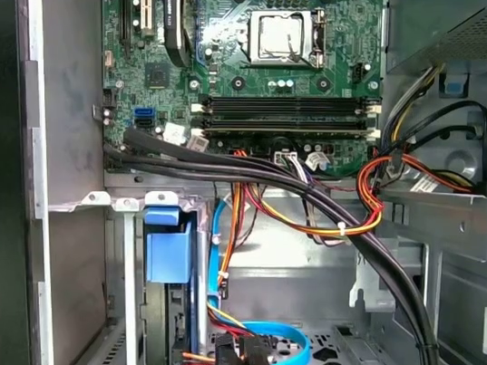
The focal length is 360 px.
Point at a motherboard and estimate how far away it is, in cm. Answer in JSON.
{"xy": [263, 71], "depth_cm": 31.3}
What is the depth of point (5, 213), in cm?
16.9
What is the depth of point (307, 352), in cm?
18.3
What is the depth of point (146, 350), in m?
0.195
